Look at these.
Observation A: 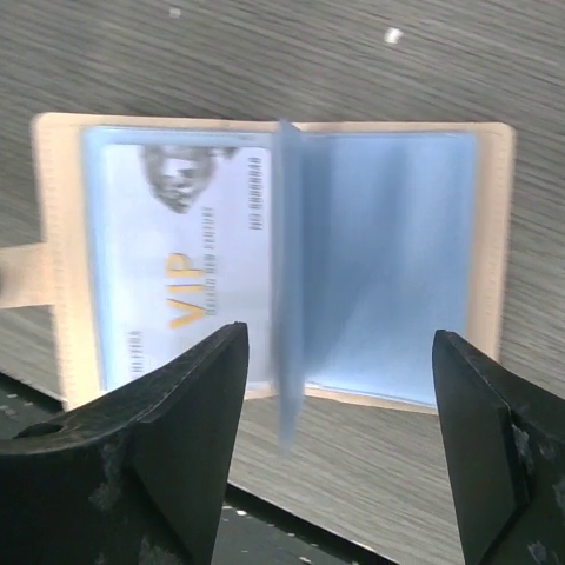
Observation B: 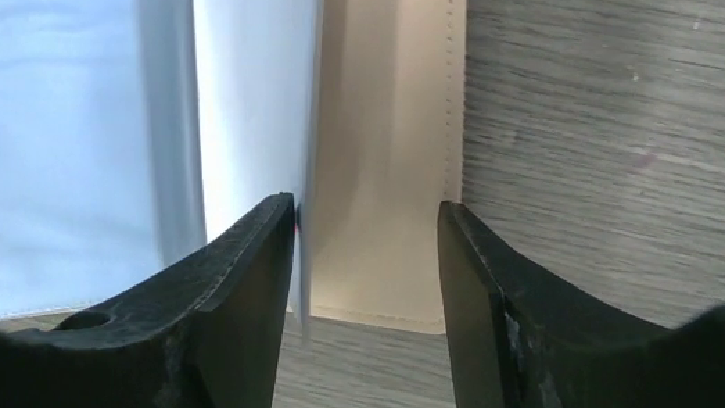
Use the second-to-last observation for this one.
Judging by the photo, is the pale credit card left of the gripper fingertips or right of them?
left

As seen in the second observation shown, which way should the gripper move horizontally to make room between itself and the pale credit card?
right

